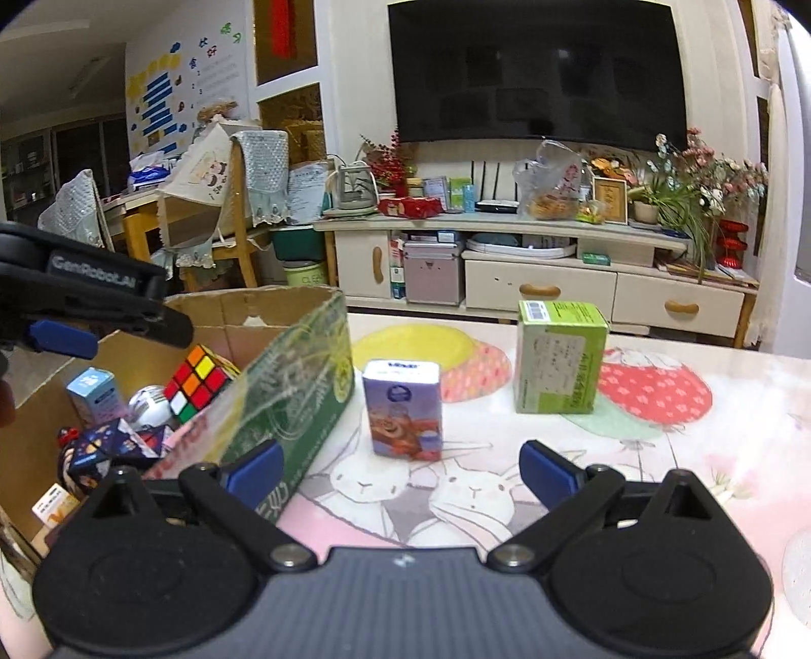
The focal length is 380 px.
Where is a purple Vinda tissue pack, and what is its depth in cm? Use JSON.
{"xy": [403, 416], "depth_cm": 23.4}
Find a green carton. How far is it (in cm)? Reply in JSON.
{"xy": [558, 358], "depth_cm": 25.9}
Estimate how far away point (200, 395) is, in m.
0.221
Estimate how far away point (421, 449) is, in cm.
24.7
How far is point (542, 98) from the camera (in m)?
1.042
